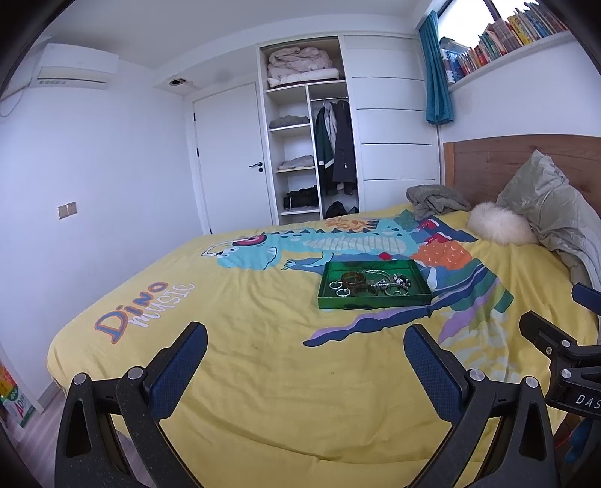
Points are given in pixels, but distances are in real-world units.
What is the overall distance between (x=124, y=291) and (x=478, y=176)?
1919mm

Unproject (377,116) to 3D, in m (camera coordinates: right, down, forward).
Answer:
(0.575, -1.111, 1.541)

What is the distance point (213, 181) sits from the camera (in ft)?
8.185

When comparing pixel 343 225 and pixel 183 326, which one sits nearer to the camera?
pixel 183 326

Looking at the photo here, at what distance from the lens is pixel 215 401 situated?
0.335 meters

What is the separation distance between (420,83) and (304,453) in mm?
2267

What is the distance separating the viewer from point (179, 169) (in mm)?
2246

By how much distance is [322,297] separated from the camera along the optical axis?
57.7 centimetres

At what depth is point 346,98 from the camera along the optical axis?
1.743 m

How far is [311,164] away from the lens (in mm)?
1872

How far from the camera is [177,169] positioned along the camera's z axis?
221.2cm

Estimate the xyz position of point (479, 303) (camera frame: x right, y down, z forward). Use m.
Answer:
(0.433, 0.119, 0.446)

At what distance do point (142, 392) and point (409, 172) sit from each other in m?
1.995

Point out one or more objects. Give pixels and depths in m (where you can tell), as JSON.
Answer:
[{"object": "green tray", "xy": [372, 301], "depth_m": 0.558}, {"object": "brown bangle", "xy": [352, 279]}, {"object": "bed", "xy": [233, 360], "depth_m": 0.432}]

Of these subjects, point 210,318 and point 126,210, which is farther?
point 126,210

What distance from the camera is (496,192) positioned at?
862mm

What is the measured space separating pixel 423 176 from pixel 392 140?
390 mm

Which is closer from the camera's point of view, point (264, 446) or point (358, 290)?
point (264, 446)
